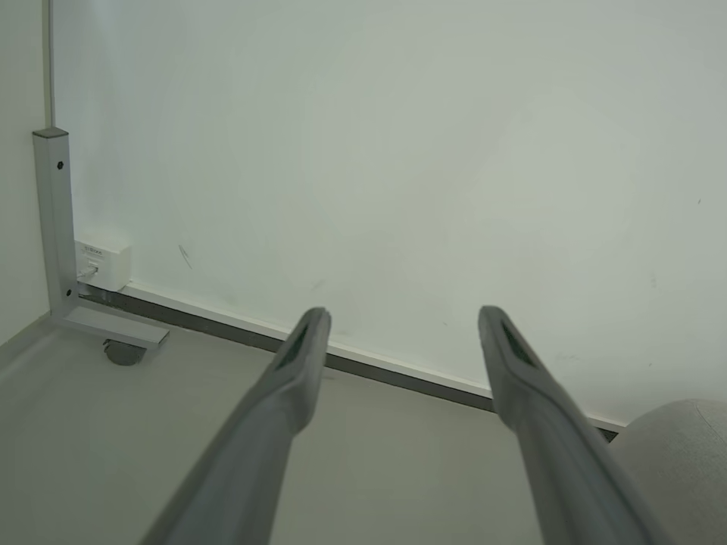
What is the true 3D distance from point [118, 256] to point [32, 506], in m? 0.417 meters
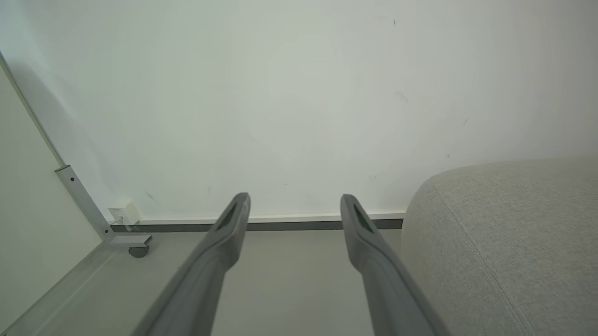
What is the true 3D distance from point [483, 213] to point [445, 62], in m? 0.395 meters
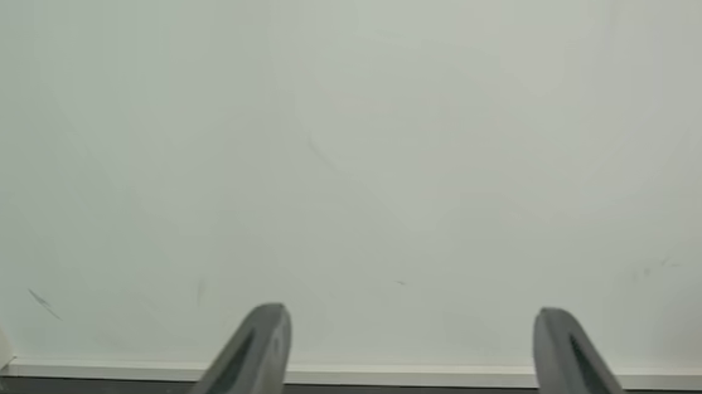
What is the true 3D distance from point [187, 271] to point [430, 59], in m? 0.423 meters
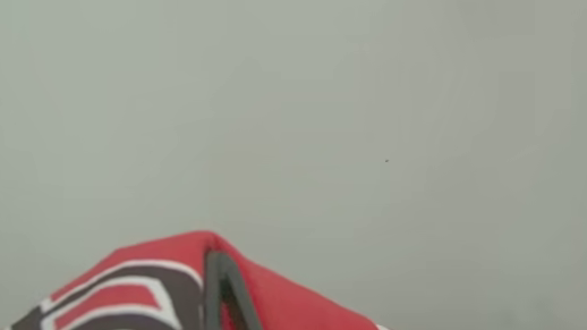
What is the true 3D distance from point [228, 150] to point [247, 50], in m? 0.109 meters
